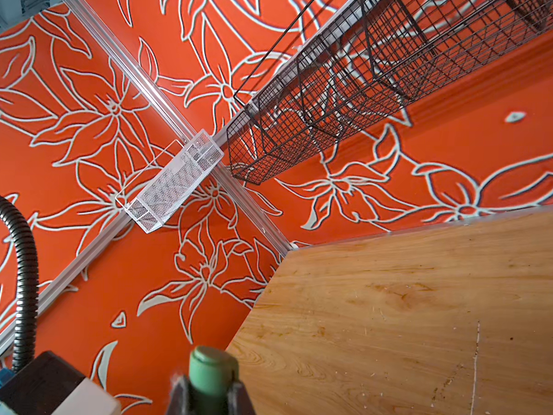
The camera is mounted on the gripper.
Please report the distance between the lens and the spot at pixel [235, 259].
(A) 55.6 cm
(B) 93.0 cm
B
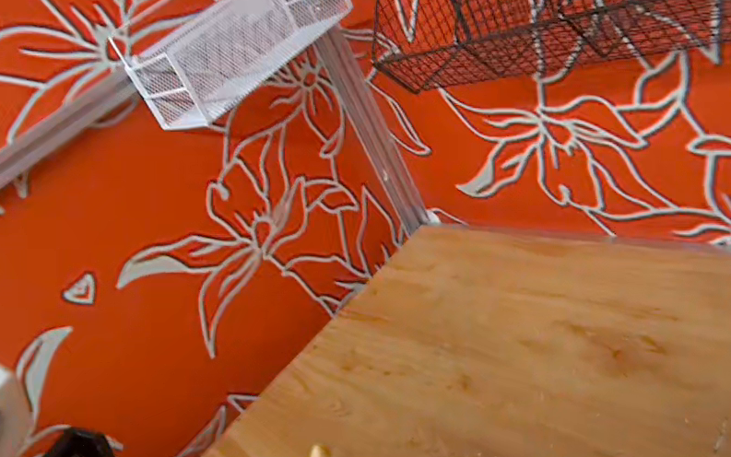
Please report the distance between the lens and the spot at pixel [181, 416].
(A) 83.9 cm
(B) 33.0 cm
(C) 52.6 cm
A
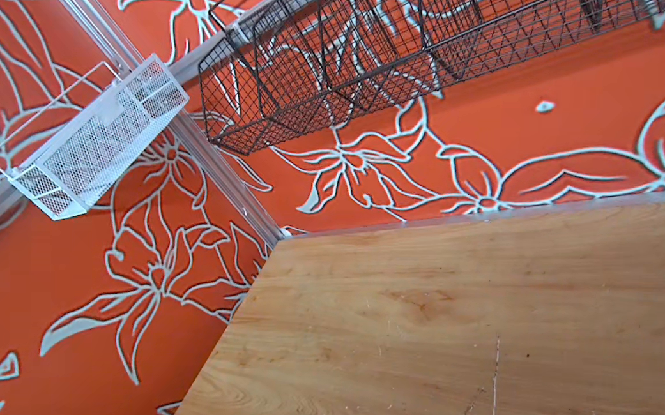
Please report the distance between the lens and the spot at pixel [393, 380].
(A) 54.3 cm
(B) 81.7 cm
A
